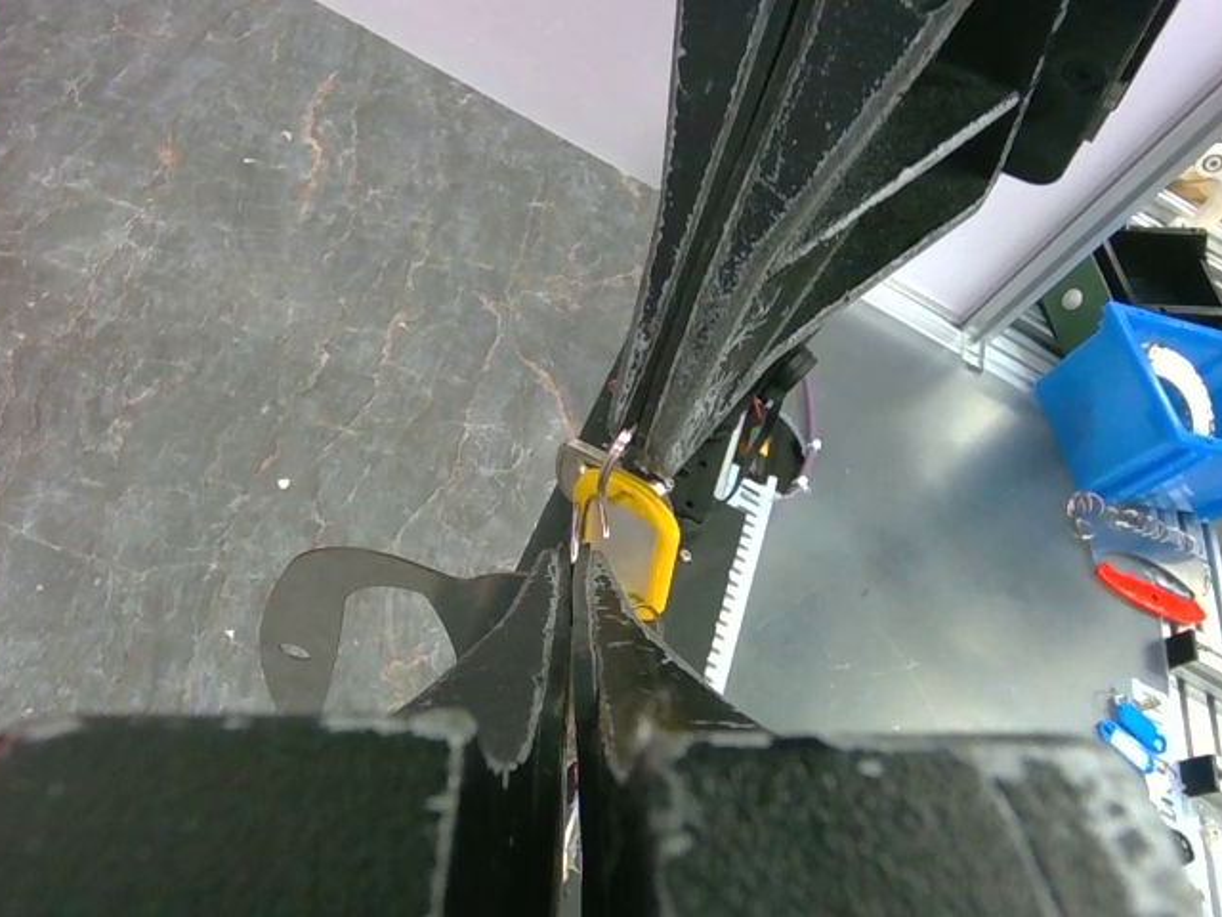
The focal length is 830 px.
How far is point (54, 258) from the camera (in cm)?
52.9
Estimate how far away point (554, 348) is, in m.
0.642
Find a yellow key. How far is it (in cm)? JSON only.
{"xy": [640, 545], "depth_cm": 15.0}
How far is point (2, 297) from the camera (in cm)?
50.2
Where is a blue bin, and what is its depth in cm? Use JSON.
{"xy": [1146, 463], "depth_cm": 72.0}
